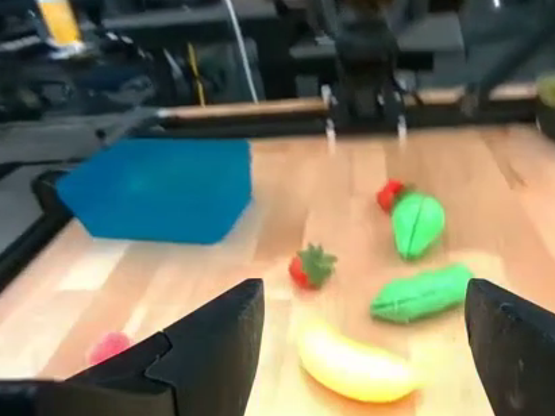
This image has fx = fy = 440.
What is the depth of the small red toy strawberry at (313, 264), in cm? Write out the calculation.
True size ≈ 3.7 cm
Endpoints: (296, 282), (325, 253)
Size in pixels = √((325 - 296)² + (282 - 253)²) = 41 px
Distance from the camera = focal length × true size / size in pixels = 440 × 3.7 / 41 = 39.7 cm
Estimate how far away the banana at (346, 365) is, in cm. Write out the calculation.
True size ≈ 8.3 cm
Endpoints: (298, 343), (408, 393)
Size in pixels = √((408 - 298)² + (393 - 343)²) = 121 px
Distance from the camera = focal length × true size / size in pixels = 440 × 8.3 / 121 = 30.2 cm
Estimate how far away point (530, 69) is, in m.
0.617
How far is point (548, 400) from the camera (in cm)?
7.3
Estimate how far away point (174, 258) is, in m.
0.443
